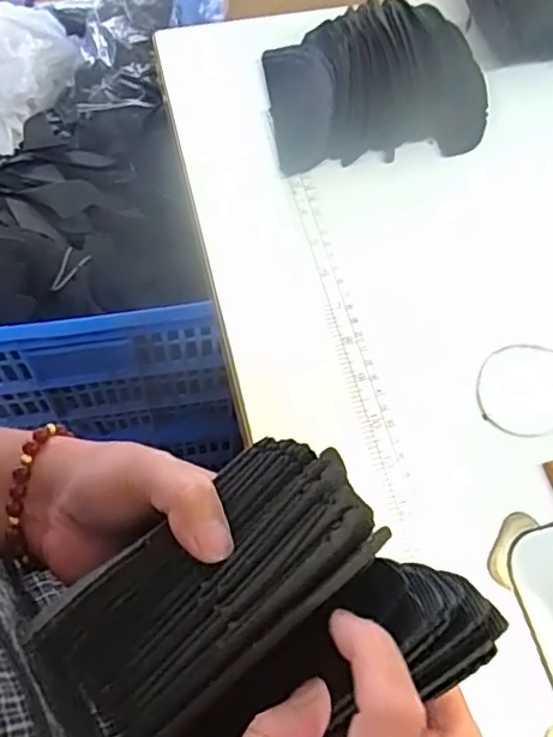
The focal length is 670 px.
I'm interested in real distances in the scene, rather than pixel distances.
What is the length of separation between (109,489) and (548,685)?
22.5cm

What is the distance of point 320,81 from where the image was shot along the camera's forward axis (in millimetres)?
475

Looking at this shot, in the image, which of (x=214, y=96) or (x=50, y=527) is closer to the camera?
(x=50, y=527)

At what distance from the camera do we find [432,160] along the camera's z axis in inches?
18.69

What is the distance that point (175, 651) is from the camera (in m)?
0.25

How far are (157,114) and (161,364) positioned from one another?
0.31 meters

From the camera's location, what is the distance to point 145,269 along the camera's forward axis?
69.3cm

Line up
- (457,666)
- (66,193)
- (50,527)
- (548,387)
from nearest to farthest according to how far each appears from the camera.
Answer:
(457,666)
(50,527)
(548,387)
(66,193)

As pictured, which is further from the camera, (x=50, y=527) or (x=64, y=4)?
(x=64, y=4)

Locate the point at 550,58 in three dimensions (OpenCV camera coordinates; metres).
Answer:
(0.211, -0.239, 0.513)

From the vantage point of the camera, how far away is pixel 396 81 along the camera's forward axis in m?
0.47

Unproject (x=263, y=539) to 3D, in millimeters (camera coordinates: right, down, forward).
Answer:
(-5, 63, 249)

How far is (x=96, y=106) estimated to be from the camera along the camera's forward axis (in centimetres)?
82.5

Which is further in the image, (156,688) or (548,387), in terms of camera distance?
(548,387)

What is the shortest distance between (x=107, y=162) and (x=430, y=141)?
43.1 centimetres

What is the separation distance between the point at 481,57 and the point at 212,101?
23.3cm

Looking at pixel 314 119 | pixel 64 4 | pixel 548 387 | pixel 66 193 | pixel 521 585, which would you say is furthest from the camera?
pixel 64 4

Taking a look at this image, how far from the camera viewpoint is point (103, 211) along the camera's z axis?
713 mm

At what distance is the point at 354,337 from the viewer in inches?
15.91

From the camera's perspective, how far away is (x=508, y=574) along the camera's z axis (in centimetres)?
34.6

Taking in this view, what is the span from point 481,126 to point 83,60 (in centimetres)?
57.8

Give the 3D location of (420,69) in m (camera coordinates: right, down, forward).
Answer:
(0.105, -0.218, 0.482)

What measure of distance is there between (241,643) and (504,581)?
16.3cm
